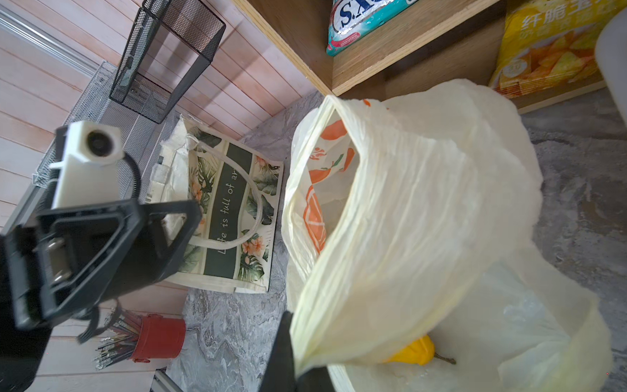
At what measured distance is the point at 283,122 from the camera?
687 mm

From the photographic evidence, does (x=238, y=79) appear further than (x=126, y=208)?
Yes

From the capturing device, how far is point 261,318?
1.555 ft

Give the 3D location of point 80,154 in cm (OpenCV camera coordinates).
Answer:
(-19.1, -3.1, 17.8)

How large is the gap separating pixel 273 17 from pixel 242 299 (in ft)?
1.668

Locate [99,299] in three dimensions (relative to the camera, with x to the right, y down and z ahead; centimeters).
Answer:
(-14.6, 6.6, 15.2)

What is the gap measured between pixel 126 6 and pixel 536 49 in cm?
77.2

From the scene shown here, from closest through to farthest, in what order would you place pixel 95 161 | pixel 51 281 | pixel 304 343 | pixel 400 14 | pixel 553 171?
pixel 304 343 → pixel 51 281 → pixel 95 161 → pixel 400 14 → pixel 553 171

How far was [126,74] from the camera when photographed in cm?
51.2

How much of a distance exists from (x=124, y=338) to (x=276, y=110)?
28.33 inches

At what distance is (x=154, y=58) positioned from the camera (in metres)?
0.628

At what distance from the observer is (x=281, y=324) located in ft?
0.275

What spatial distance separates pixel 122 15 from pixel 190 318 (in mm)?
758

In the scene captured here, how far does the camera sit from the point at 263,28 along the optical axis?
21.7 cm

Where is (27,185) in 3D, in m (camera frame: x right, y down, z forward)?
(-0.717, -0.025, 0.534)

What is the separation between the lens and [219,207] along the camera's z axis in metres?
0.490

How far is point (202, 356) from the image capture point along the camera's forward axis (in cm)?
56.2

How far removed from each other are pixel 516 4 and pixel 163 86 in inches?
32.99

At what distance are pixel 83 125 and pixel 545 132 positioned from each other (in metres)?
0.458

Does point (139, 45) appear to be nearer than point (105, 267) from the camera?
No

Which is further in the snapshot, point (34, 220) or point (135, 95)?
point (135, 95)

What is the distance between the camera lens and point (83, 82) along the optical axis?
0.643 meters

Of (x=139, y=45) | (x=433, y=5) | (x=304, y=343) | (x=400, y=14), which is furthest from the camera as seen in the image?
(x=139, y=45)
